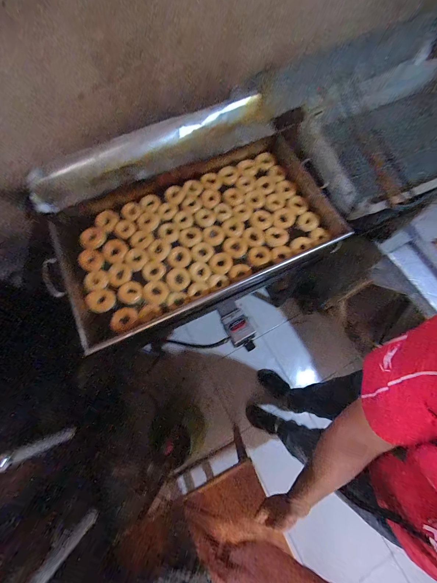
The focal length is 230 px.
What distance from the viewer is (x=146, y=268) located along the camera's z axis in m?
0.747

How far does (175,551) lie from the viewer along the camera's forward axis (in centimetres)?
65.8

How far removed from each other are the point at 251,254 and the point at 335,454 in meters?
0.555

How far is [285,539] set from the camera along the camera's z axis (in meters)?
0.636

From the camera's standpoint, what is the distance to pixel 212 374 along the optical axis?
140.0cm

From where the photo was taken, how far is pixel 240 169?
887 millimetres

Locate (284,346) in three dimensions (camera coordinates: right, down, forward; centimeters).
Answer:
(41.9, 35.1, 147.7)

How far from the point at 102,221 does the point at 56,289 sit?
287 millimetres

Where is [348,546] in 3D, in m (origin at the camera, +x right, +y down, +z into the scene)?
(0.337, 0.659, 0.600)

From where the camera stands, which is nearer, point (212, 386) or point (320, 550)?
point (320, 550)

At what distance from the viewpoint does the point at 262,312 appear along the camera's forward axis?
5.021ft

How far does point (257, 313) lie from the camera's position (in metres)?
1.508

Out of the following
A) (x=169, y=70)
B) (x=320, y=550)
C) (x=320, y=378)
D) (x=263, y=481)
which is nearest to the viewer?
(x=320, y=550)

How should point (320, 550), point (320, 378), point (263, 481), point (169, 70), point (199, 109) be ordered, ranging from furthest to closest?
point (320, 378) → point (263, 481) → point (199, 109) → point (169, 70) → point (320, 550)

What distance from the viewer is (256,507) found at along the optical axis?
26.78 inches

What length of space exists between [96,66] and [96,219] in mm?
411

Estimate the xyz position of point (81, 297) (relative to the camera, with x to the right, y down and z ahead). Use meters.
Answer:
(-0.403, 0.019, 0.678)

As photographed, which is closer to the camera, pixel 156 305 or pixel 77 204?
pixel 156 305

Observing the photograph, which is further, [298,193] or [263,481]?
[263,481]

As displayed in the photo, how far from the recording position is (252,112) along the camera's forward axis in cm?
79.9

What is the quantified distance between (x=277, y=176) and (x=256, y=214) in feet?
0.601

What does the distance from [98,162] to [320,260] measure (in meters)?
1.005

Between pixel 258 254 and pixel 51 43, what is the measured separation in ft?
2.548
